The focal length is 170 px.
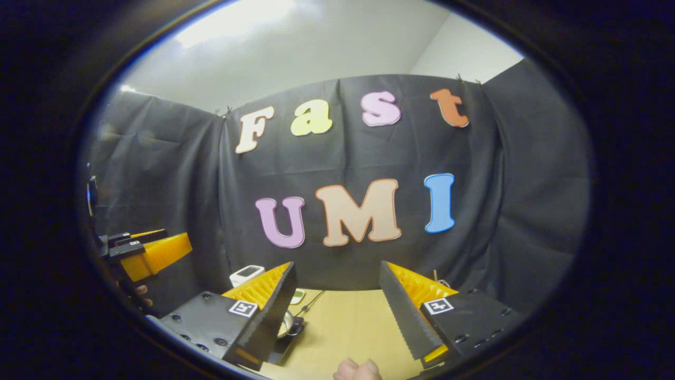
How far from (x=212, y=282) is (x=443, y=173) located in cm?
153.2

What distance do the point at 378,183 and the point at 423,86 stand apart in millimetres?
726

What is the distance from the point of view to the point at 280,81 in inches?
41.70

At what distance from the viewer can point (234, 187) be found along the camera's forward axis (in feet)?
2.798

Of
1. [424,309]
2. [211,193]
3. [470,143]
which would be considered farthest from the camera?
[211,193]

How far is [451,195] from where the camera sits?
0.676 meters

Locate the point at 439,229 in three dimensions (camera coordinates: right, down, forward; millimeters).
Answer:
(482, 194, 688)

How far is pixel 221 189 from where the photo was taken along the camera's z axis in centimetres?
85.9

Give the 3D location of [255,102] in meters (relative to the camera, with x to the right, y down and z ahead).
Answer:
(-0.550, -0.690, 0.873)

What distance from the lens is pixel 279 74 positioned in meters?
1.076

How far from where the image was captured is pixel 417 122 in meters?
0.705

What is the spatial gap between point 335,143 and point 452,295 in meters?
0.791

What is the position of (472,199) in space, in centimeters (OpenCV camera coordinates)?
(66.9, 3.2, 64.8)

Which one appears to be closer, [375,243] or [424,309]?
[424,309]

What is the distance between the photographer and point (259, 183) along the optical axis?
825 millimetres

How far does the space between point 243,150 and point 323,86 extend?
0.633 m

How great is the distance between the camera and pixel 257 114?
0.857 metres

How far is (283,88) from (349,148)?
0.902 m

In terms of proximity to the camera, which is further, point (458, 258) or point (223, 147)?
point (223, 147)

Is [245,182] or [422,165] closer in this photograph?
[422,165]

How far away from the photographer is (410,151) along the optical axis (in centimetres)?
71.4

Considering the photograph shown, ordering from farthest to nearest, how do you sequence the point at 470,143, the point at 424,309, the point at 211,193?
the point at 211,193
the point at 470,143
the point at 424,309

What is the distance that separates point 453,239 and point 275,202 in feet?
3.032
